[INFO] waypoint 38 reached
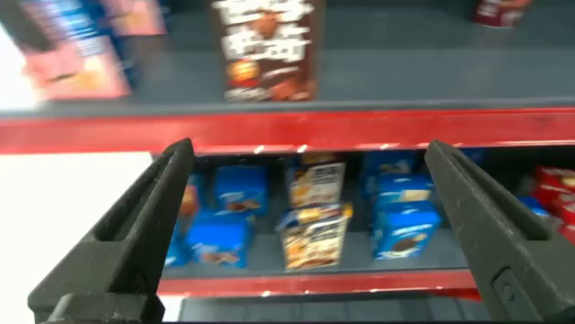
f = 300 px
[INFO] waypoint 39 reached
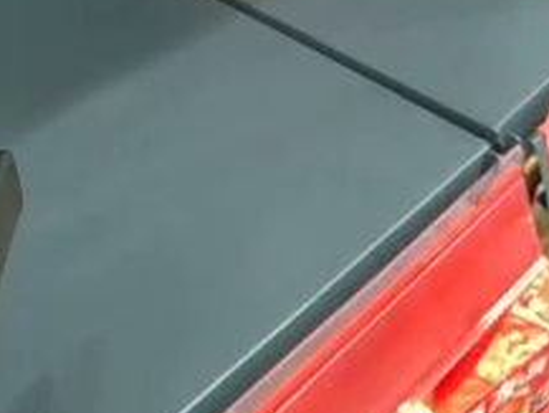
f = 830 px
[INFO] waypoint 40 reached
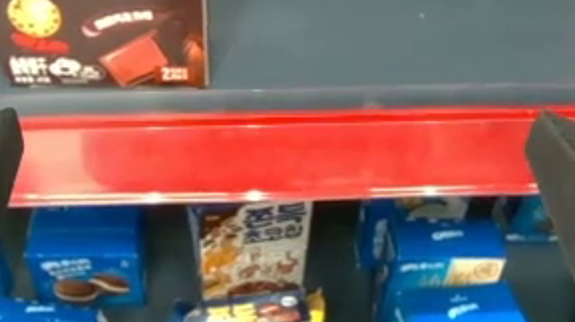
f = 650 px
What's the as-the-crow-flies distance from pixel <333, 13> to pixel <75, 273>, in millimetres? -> 438 millimetres
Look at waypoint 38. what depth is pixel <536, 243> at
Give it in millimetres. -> 77 millimetres
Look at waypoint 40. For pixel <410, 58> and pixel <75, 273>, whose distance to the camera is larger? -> Pixel <75, 273>
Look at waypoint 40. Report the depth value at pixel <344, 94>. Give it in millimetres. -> 290 millimetres
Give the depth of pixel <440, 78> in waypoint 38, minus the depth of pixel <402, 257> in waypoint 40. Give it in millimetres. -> -239 millimetres
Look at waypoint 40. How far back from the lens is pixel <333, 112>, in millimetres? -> 290 millimetres
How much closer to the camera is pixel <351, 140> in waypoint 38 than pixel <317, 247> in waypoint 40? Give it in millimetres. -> 407 millimetres
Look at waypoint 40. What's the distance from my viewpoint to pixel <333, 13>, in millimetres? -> 327 millimetres
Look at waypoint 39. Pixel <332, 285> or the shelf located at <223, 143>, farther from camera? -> The shelf located at <223, 143>
